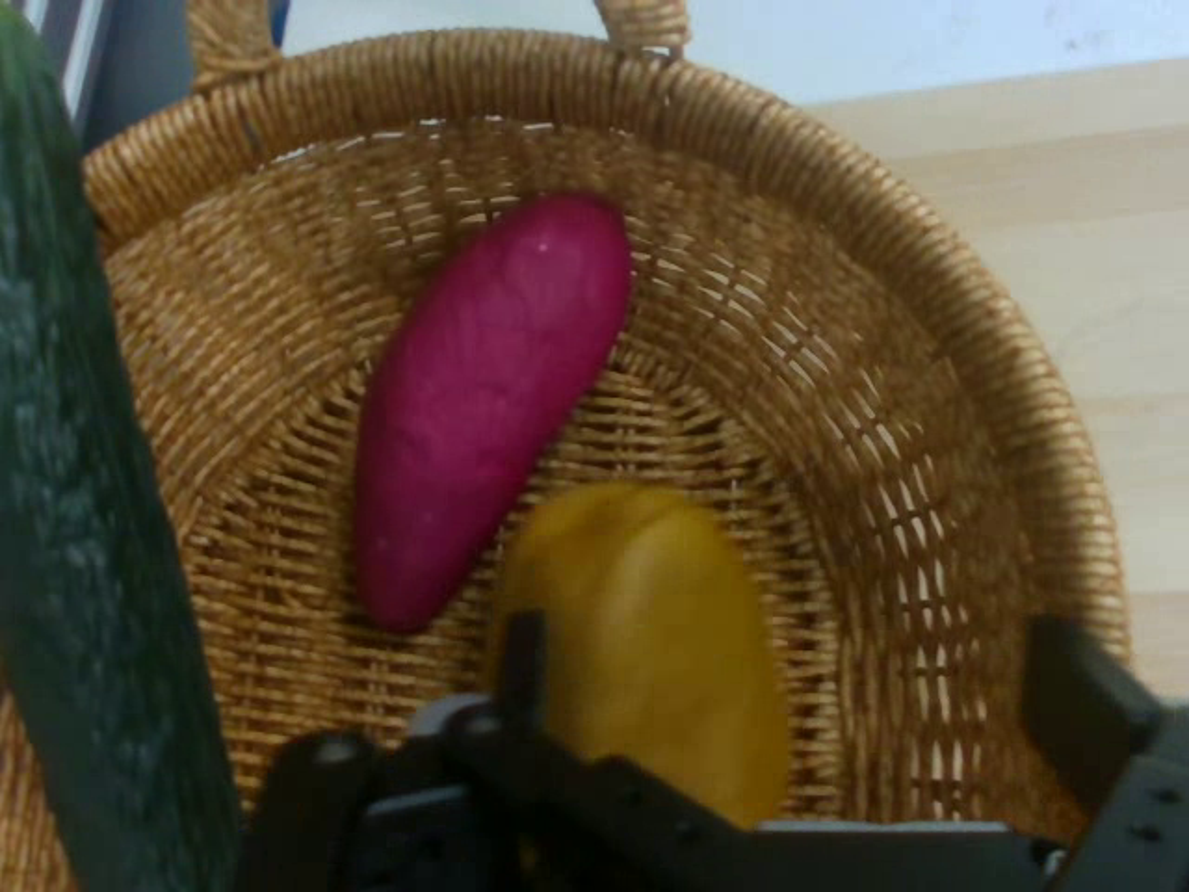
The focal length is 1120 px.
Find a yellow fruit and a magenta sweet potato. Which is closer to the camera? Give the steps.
Yellow fruit: at (653, 642), depth: about 21.7 cm
Magenta sweet potato: at (482, 409), depth: about 24.8 cm
Depths: 21.7 < 24.8
Closer to the camera: yellow fruit
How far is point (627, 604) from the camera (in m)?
0.216
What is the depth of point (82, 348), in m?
0.223
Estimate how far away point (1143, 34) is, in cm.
31.4
